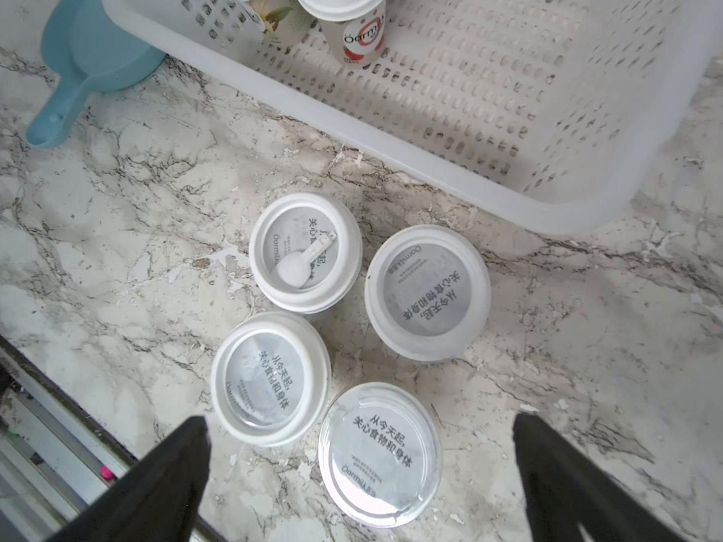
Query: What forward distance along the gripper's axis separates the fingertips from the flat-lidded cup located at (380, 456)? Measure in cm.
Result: Something like 6cm.
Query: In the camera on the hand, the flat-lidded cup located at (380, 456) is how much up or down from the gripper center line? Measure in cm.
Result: Moving 9cm down aligns it.
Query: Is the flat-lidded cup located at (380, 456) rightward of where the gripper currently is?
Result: yes
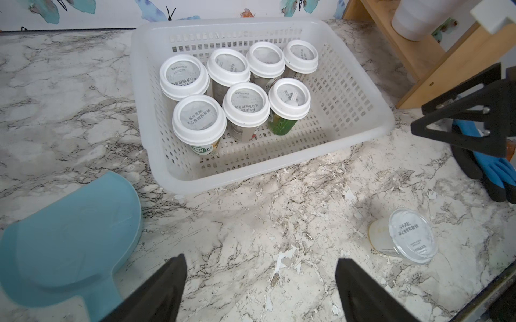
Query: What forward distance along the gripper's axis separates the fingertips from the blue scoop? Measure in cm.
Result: Something like 12cm.
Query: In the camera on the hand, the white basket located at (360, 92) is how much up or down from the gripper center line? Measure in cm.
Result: Moving 5cm up aligns it.
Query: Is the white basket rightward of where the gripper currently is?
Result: yes
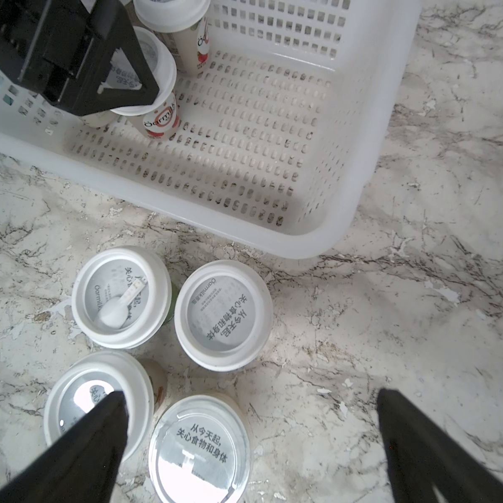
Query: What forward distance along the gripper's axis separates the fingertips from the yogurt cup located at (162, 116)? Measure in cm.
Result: Something like 23cm.
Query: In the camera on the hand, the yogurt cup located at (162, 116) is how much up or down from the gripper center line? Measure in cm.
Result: Moving 7cm up aligns it.
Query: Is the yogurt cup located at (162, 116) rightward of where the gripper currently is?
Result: no
